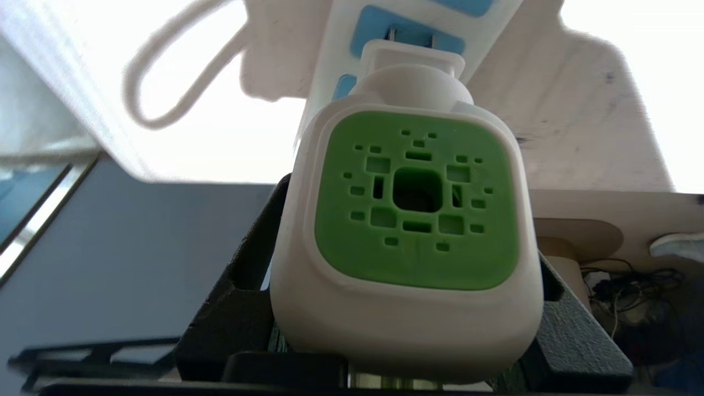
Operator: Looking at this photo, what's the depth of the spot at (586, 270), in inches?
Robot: 49.5 inches
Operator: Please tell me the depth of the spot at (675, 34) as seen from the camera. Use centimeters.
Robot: 13.6 centimeters
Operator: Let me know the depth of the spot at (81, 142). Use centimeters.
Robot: 110.0 centimeters
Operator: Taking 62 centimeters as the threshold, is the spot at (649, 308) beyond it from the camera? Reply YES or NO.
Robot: YES
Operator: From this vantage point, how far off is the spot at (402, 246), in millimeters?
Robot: 68 millimeters
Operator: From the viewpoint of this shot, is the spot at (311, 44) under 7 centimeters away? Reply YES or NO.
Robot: NO
